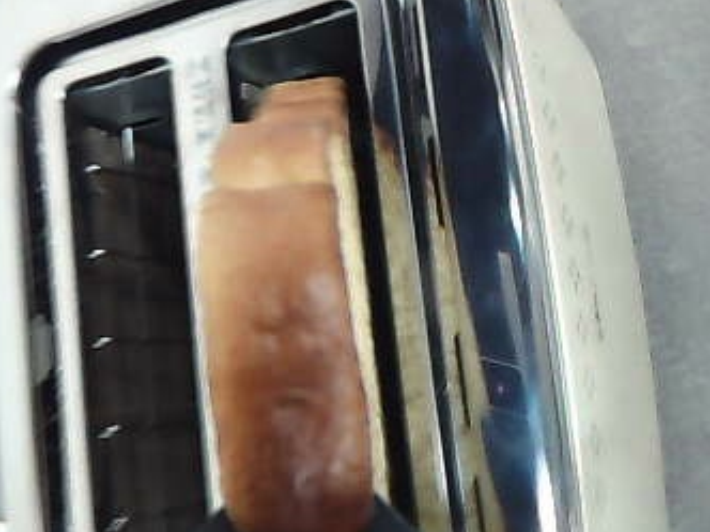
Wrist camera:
### For this photo, is the spot at x=426, y=11 or the spot at x=174, y=494 closer to the camera?
The spot at x=426, y=11.

